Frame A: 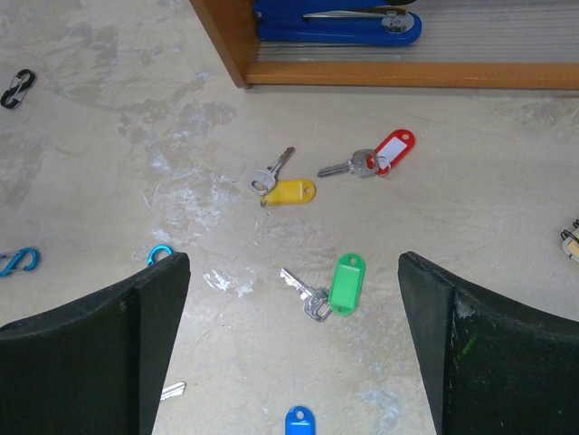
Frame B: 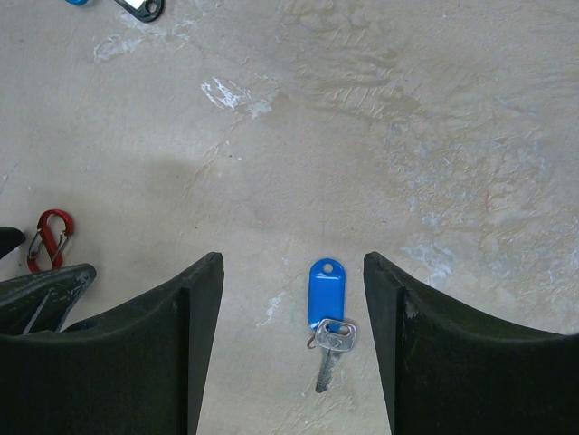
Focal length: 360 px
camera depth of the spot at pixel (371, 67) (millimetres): 200
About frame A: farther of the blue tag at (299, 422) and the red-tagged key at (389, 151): red-tagged key
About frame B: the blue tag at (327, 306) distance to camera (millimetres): 219
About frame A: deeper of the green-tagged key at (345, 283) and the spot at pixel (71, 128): spot at pixel (71, 128)
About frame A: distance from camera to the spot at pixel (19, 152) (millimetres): 379
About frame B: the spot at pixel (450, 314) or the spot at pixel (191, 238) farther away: spot at pixel (191, 238)
